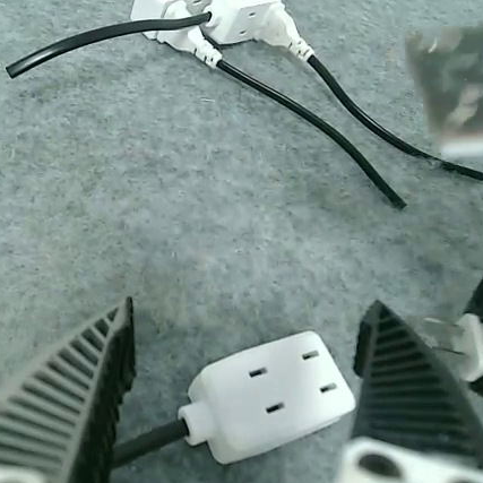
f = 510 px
Q1. Longest side of the white outlet socket @ (273, 398) — how long, in cm? A rough figure will do. Return JSON.
A1. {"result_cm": 6}

Q2. Could you estimate how far the white outlet socket @ (273, 398) is from the camera, in cm? A rough figure will do. Return JSON.
A2. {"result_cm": 16}

